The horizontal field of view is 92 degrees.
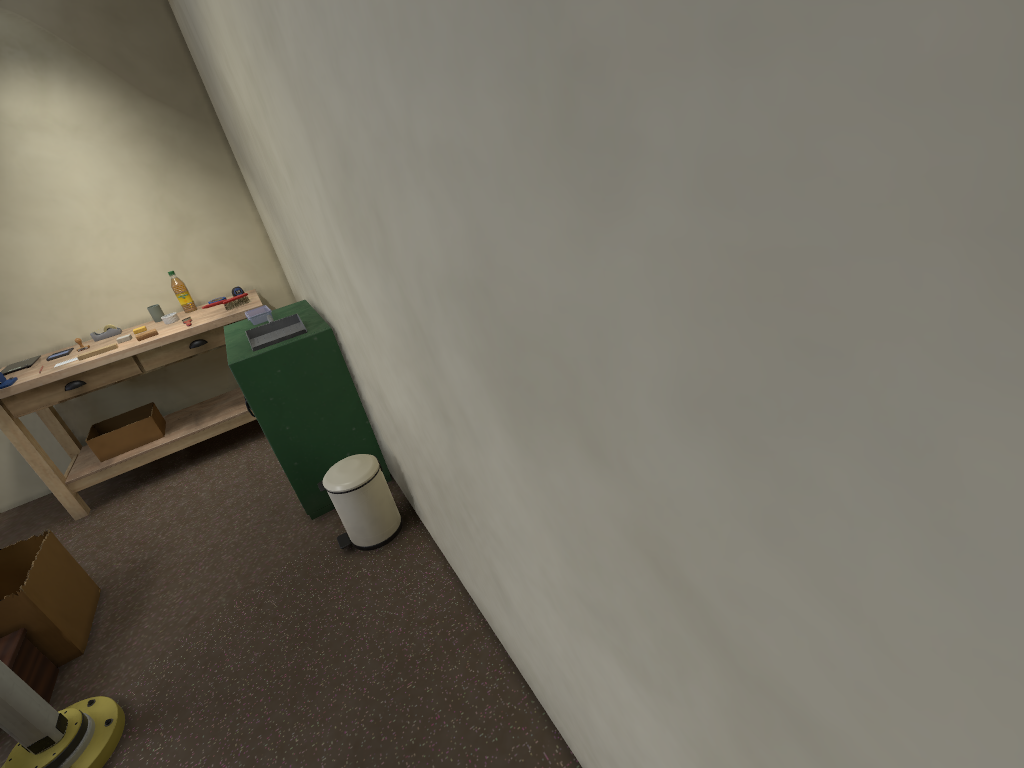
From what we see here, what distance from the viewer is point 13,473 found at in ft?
10.636

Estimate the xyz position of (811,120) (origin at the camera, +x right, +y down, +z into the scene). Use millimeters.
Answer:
(137, -120, 227)

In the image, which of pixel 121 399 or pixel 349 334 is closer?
pixel 349 334

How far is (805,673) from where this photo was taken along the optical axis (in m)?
0.387

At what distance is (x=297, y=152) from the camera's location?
1334 millimetres

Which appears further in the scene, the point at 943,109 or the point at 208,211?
the point at 208,211

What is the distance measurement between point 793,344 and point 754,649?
300 mm

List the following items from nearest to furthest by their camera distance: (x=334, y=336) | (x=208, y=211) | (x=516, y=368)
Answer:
1. (x=516, y=368)
2. (x=334, y=336)
3. (x=208, y=211)

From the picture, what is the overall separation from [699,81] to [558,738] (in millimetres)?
1645

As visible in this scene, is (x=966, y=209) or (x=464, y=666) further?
(x=464, y=666)

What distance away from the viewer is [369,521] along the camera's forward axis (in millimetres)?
2180

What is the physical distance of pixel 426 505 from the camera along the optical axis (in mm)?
1969

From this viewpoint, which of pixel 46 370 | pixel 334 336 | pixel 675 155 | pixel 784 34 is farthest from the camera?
pixel 46 370

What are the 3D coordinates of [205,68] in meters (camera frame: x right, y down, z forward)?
(-1.608, -1.655, 2.605)

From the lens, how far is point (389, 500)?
2252 mm

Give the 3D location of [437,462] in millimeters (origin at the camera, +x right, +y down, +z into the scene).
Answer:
(-208, 219, 1385)

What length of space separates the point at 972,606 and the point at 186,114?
407.1 centimetres

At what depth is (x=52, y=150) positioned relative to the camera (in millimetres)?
2866

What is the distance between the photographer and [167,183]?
10.399ft

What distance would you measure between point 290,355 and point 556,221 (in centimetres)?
206.7

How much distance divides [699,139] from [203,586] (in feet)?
8.905

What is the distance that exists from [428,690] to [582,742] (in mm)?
616

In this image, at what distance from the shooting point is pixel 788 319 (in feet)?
0.910
